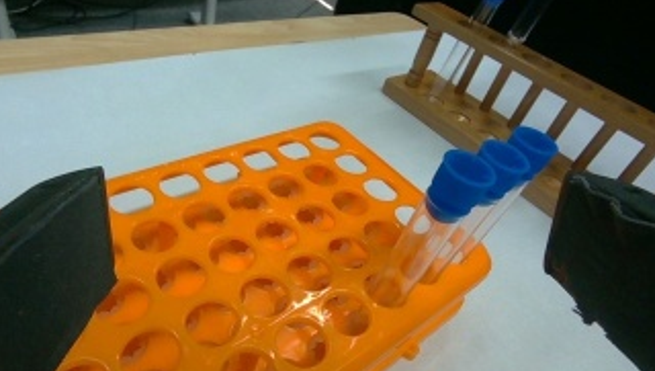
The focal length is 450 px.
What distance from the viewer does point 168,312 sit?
0.493 ft

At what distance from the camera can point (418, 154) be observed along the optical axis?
360 mm

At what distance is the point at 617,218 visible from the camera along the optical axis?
7.4 cm

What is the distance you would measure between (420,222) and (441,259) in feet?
0.145

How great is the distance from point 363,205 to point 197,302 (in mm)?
97

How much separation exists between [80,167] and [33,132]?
0.149 feet

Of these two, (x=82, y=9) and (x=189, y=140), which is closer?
(x=189, y=140)

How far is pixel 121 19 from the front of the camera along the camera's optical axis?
5.634 feet

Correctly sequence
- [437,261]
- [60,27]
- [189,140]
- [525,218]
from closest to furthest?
[437,261] → [189,140] → [525,218] → [60,27]

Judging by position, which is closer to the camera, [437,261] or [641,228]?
[641,228]

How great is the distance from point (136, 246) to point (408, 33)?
0.481 meters

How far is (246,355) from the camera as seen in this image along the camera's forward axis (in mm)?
149

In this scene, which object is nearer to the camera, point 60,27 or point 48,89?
point 48,89

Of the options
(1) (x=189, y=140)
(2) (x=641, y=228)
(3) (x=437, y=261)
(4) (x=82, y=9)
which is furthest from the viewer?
(4) (x=82, y=9)

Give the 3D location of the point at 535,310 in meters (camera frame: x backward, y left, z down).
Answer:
(-0.266, -0.117, 0.071)

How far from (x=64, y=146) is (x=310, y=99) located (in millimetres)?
197

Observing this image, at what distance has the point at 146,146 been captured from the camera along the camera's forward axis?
28.3cm

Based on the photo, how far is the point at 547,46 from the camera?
39.91 inches

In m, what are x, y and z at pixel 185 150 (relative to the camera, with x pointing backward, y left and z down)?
(-0.289, 0.096, -0.023)

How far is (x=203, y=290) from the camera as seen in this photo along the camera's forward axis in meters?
0.161

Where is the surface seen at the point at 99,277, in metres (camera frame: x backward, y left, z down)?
(-0.078, 0.042, 0.017)

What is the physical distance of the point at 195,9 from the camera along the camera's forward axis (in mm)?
1959

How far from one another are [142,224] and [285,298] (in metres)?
0.065
